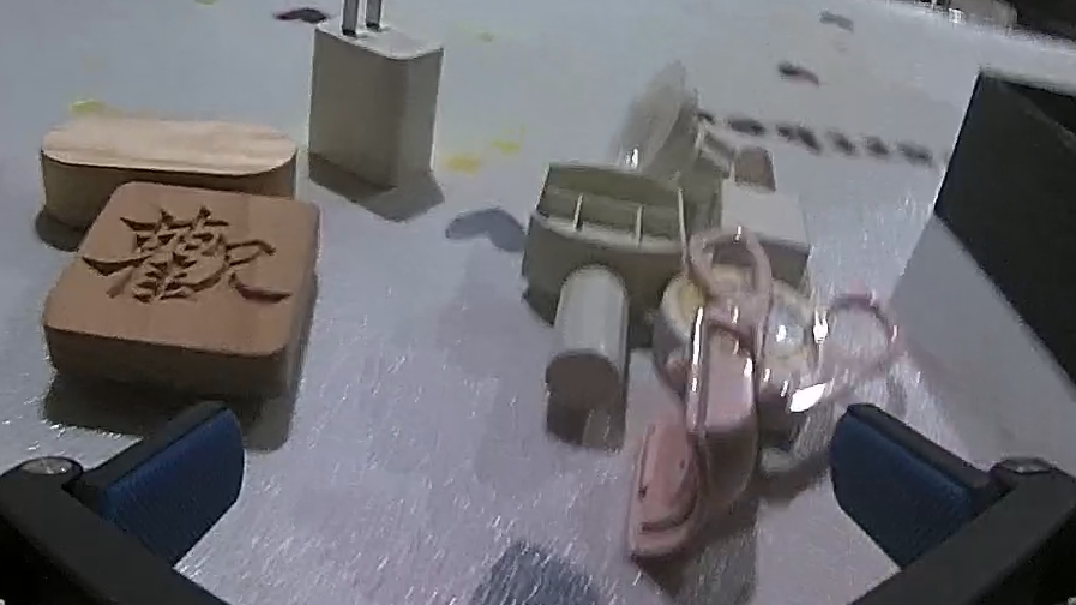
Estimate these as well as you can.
To be placed on the white cylinder, does the small white box seen at <376, 82> have to go down or up in the frame?
Down
In image coordinates, is the white cylinder located right or left of the small white box seen at <376, 82>?
Right
Assess: is the white cylinder narrow enough for a finger spread of 47 mm? Write 1 for yes and 0 for no.
1
